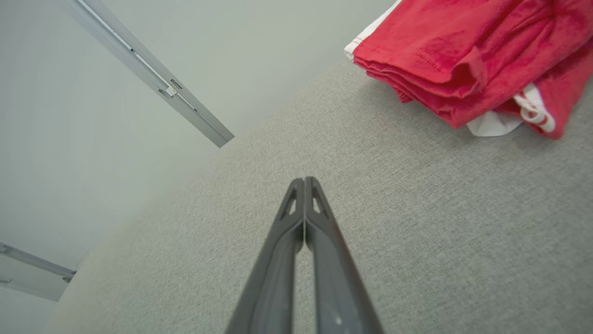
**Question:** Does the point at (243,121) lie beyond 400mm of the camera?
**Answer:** Yes.

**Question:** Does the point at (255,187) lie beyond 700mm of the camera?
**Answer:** No.

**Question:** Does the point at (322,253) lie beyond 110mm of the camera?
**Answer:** No.

